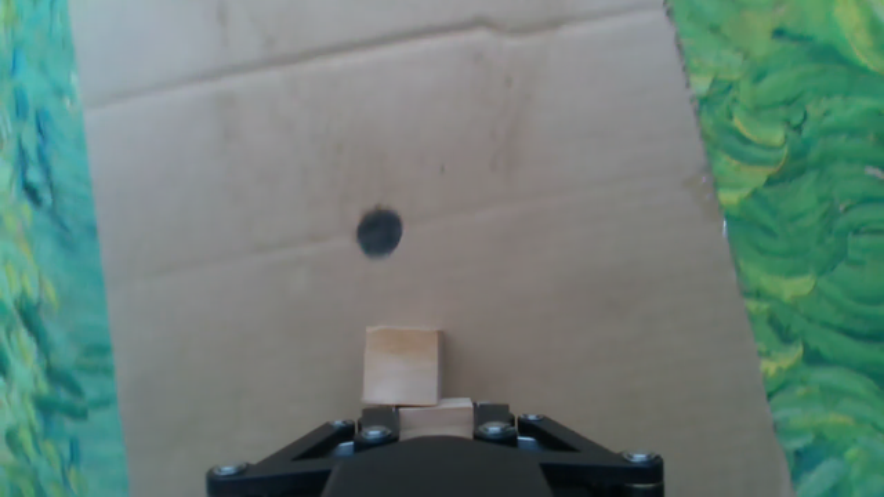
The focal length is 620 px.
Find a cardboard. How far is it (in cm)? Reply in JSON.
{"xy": [489, 116], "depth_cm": 29.3}
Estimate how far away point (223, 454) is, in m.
0.283
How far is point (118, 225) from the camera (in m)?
0.297
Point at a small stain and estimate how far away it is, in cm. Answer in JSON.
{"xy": [379, 232], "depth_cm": 29.0}
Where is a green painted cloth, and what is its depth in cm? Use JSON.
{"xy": [783, 55], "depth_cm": 29.7}
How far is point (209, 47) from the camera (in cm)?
30.4
